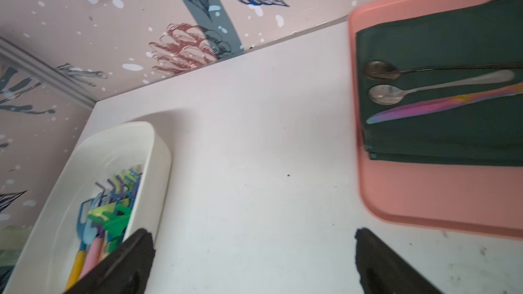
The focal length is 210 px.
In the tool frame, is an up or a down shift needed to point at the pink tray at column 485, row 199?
down
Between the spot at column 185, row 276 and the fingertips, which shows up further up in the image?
The fingertips
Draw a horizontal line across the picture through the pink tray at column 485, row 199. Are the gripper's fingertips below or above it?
Below
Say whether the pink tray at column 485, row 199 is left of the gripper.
No
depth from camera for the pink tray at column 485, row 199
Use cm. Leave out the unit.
23.3
